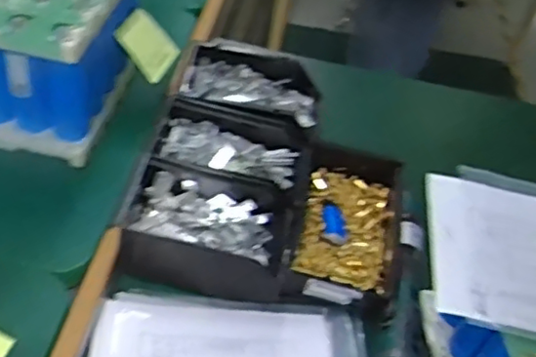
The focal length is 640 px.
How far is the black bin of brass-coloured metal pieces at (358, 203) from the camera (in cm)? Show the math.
Opposite edges: (365, 152), (335, 303)
Real size ≈ 16.2 cm
Size in the image = √((365 − 335)² + (303 − 152)²) = 154 px
Depth = focal length × real size ÷ size in the image = 640 × 16.2 ÷ 154 = 67.3 cm
